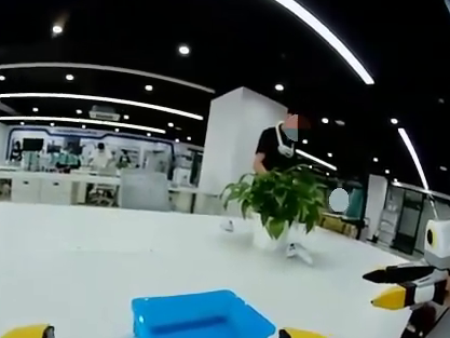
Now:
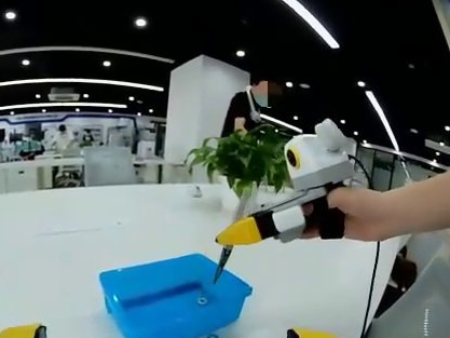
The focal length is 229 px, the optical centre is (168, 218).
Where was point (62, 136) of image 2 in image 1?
[99, 154]
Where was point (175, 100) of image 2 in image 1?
[213, 130]
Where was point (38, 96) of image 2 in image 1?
[79, 112]
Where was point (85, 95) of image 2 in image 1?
[126, 116]
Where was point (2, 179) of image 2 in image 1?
[36, 188]
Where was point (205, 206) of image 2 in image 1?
[236, 241]
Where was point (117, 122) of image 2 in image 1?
[154, 146]
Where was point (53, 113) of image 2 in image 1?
[92, 130]
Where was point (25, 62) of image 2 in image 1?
[69, 76]
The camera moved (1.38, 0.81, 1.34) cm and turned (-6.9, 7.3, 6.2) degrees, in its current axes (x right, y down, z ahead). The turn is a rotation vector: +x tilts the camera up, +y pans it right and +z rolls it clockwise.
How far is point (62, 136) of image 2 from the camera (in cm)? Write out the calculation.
Match in image 1: (99, 154)
Lens distortion: too large to triangulate
Depth by eye ≈ 460.5 cm
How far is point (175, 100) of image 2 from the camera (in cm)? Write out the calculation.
Match in image 1: (213, 130)
Lens distortion: too large to triangulate
Depth by eye ≈ 330.9 cm
